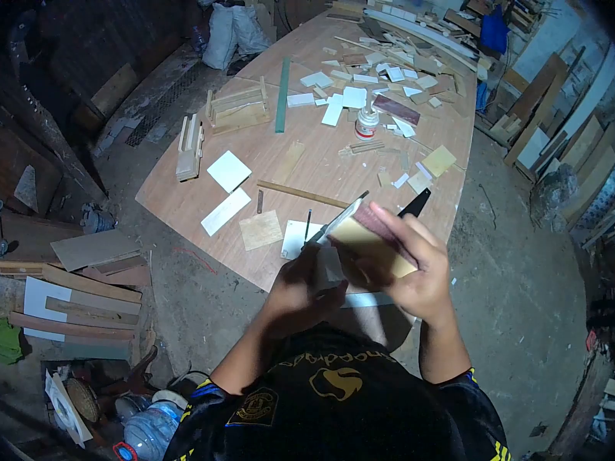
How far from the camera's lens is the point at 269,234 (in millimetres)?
780

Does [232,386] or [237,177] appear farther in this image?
[237,177]

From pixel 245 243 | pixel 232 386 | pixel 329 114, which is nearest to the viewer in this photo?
pixel 232 386

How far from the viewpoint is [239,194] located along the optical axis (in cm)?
81.6

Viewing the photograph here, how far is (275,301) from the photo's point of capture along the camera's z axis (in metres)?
0.278

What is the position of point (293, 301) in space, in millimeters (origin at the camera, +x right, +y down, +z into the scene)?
(-16, 82, 265)

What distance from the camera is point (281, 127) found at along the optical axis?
2.924 feet

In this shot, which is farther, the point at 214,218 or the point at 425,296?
the point at 214,218

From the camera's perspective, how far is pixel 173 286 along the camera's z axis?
1474 mm

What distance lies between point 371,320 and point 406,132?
29.71 inches

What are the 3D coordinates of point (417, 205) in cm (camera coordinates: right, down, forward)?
(39.7, -9.1, 79.0)

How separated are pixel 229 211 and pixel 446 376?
784 millimetres

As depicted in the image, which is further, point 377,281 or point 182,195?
point 182,195

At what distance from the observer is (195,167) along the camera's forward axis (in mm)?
823

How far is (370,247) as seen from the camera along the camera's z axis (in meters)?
0.227

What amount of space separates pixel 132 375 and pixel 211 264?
3.455 feet

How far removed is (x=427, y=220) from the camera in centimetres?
77.2

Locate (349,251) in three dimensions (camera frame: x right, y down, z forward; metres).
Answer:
(0.043, 0.021, 0.240)

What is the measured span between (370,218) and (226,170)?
74.2cm

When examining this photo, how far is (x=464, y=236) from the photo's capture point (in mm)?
1550

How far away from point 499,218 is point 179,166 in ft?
7.681

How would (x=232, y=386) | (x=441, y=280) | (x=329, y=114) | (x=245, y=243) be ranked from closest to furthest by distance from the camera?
(x=441, y=280) → (x=232, y=386) → (x=245, y=243) → (x=329, y=114)

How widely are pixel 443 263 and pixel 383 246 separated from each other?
0.065 meters
